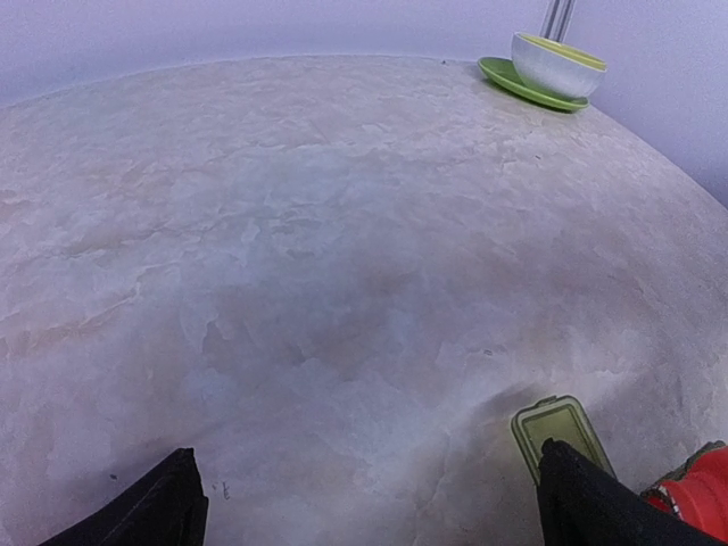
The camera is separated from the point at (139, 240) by 16.9 centimeters.
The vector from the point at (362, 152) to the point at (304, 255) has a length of 10.6 centimeters.
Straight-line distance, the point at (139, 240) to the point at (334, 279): 9.6 centimeters.
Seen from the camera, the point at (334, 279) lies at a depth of 17.0 centimeters.
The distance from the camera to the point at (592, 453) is 10.5 centimeters.
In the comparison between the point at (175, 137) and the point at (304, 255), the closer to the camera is the point at (304, 255).
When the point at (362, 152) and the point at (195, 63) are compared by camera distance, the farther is the point at (195, 63).
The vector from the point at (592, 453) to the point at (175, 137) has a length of 28.5 centimeters.
